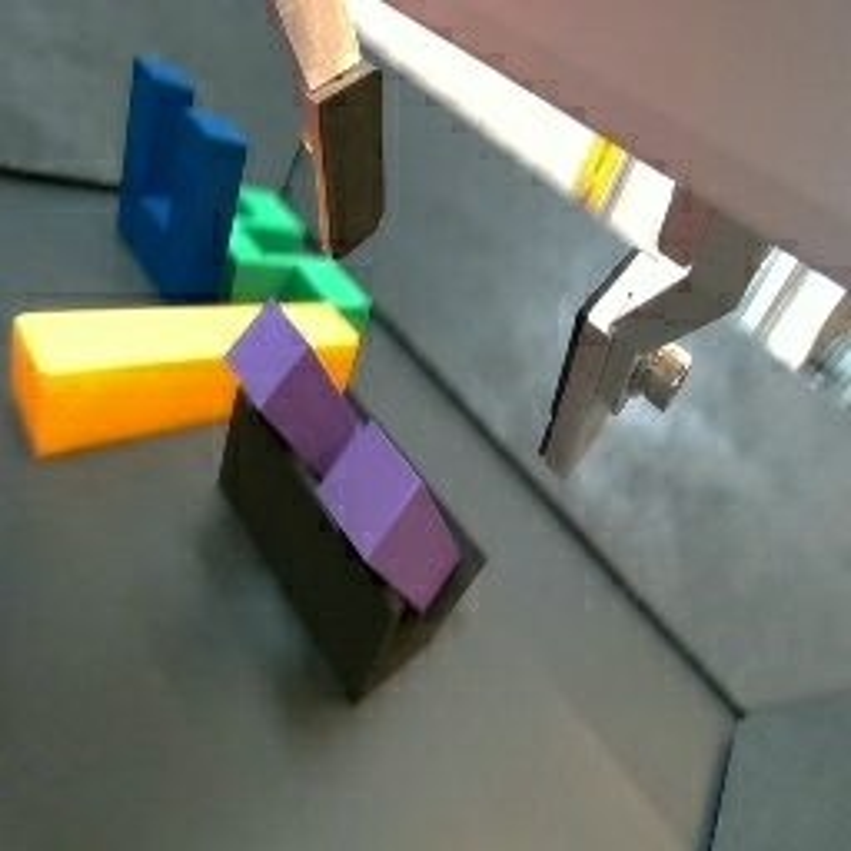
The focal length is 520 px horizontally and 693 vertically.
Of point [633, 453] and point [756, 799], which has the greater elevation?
Point [633, 453].
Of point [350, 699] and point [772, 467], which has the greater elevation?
Point [772, 467].
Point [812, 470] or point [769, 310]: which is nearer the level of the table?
Point [812, 470].
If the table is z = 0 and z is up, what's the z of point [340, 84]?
17.5 centimeters.
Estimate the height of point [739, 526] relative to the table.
6.5 centimeters.
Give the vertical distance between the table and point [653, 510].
4.1 centimeters.
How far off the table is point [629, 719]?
0.0 centimeters.
